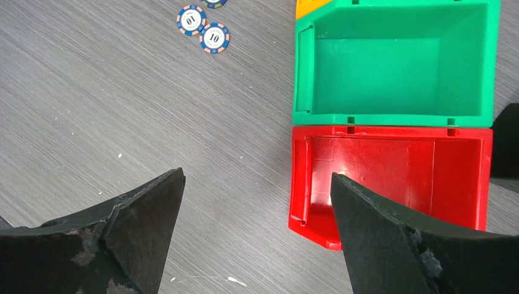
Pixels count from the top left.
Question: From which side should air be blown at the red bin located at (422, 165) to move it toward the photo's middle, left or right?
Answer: right

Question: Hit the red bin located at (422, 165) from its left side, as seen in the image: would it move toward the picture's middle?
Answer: no

